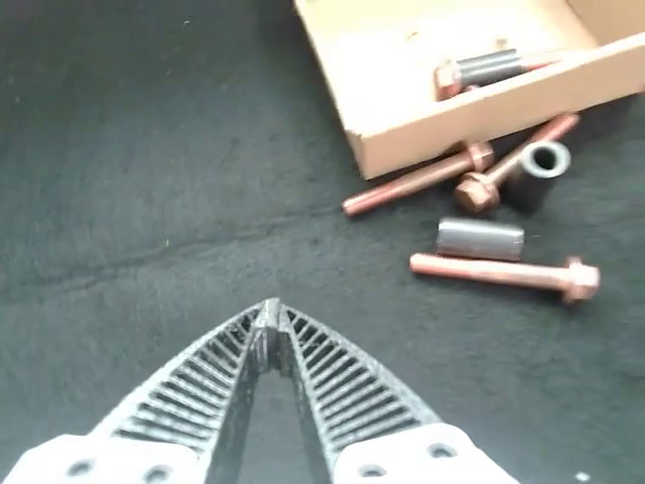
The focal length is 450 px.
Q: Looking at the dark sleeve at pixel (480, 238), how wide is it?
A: 17 mm
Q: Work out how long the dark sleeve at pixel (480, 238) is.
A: 36 mm end to end.
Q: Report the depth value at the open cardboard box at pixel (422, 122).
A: Close to 203 mm.
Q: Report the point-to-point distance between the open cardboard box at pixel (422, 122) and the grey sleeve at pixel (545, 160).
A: Looks like 55 mm.
